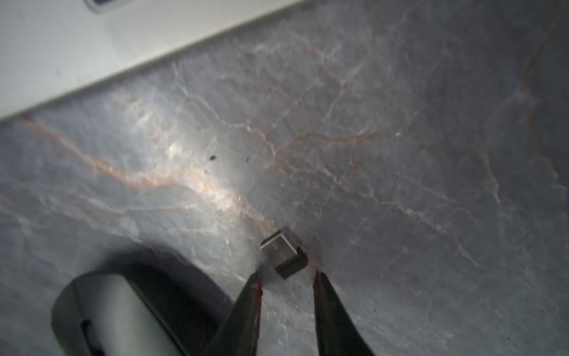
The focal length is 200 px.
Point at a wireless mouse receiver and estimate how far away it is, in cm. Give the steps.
Location: (284, 252)
Edges: (273, 233), (298, 272)
Size in pixels = sqrt((298 - 273)^2 + (272 - 233)^2) = 46 px
True size: about 2.1 cm
Distance = focal length * true size / size in pixels = 200 * 2.1 / 46 = 9.1 cm
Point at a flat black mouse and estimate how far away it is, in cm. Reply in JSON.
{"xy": [101, 314], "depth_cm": 8.2}
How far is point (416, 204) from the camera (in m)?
0.084
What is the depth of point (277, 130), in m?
0.075
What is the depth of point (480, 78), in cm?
6.8
